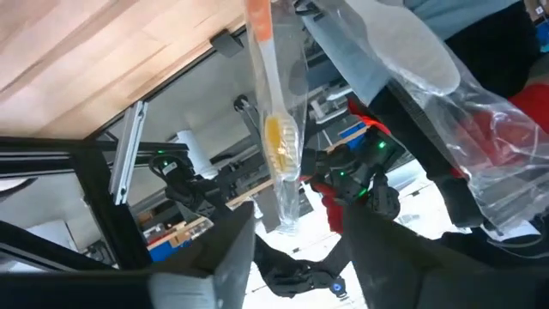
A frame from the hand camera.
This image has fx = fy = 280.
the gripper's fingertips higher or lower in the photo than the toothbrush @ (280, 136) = lower
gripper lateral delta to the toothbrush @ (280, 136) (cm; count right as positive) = -0.8
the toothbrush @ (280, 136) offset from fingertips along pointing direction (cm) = 1.9
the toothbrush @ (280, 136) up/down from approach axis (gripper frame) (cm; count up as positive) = 2.3
